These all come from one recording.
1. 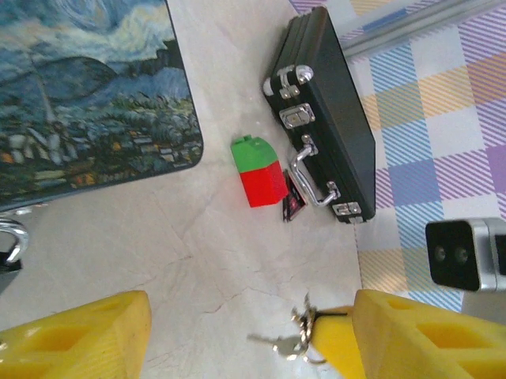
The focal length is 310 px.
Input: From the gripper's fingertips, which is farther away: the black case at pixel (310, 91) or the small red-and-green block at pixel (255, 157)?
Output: the black case
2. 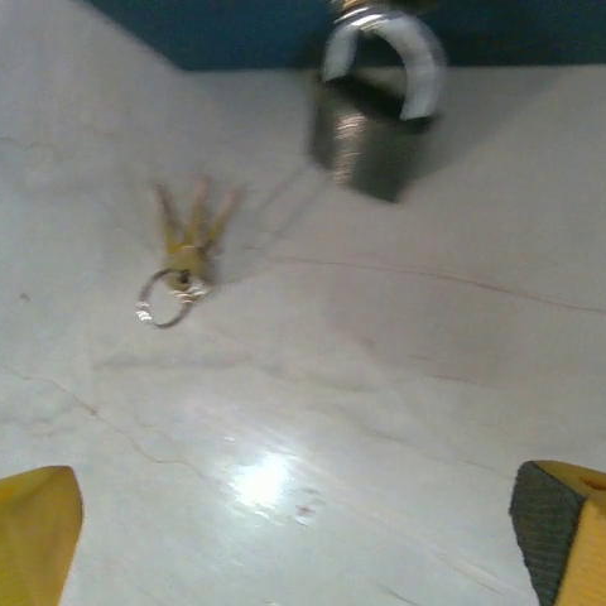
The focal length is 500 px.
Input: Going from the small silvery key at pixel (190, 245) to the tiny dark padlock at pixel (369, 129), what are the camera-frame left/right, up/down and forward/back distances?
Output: right: 5.4 cm, up: 2.3 cm and back: 4.9 cm
